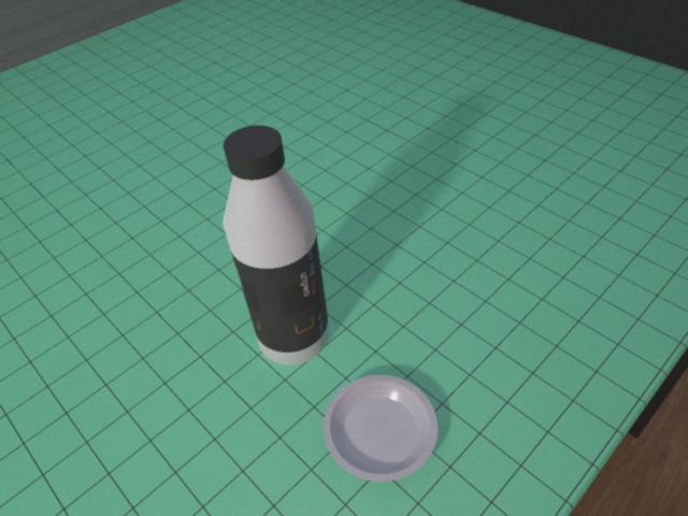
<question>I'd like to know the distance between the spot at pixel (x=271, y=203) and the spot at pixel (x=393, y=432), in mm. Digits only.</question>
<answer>162</answer>
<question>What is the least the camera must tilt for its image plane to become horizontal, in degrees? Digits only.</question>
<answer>43</answer>
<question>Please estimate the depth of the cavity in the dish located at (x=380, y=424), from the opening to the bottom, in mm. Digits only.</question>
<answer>8</answer>
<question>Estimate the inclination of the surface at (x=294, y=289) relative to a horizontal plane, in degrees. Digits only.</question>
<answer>90</answer>
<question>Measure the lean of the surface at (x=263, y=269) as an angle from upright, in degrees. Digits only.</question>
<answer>1</answer>
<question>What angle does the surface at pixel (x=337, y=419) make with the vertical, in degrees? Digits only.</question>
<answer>42</answer>
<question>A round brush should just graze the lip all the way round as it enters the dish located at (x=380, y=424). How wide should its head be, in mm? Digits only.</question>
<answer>61</answer>
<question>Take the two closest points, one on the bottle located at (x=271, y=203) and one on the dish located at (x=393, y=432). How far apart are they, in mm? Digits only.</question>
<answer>37</answer>
